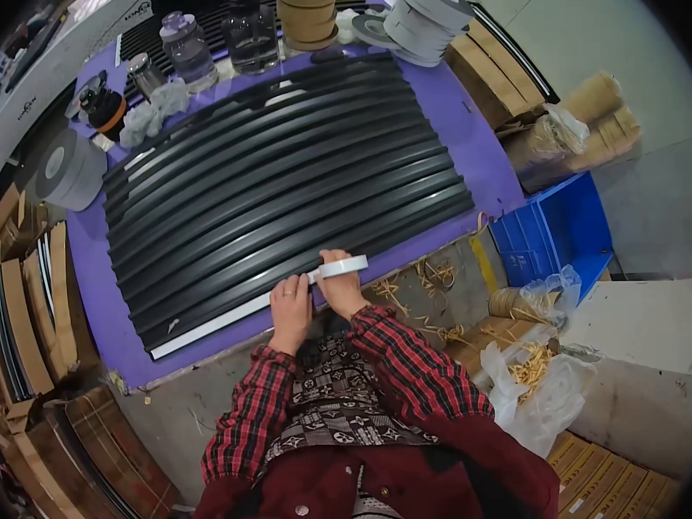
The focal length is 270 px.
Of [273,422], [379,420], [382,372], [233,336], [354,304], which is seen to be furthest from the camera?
[233,336]

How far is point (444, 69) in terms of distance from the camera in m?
0.597

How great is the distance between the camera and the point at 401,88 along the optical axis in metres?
0.558

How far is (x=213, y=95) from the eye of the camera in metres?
0.502

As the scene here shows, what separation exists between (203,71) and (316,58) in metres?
0.274

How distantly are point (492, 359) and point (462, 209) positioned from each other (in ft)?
1.897

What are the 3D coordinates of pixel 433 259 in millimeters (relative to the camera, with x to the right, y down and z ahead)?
(447, -5, 1309)

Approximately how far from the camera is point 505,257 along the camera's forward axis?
4.496 feet

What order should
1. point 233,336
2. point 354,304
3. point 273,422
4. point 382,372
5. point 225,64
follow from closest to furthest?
point 273,422
point 382,372
point 354,304
point 233,336
point 225,64

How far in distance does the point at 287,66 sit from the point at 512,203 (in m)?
0.688

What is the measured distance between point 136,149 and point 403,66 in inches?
28.28

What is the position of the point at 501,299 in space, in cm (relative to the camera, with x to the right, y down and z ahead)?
(84.7, 20.6, 125.8)

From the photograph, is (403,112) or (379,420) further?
(403,112)

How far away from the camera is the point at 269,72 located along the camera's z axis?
52.5 centimetres

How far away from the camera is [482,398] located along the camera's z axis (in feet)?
0.886

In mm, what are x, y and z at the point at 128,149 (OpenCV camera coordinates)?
(-540, -287, 457)

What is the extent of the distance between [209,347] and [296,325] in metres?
0.208

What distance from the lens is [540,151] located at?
1055 mm

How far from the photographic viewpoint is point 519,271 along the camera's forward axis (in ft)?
4.247

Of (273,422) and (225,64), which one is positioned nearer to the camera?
(273,422)

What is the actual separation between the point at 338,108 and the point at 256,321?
0.487m

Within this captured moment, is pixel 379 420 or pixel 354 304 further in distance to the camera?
pixel 354 304

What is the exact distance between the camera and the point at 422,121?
555 millimetres
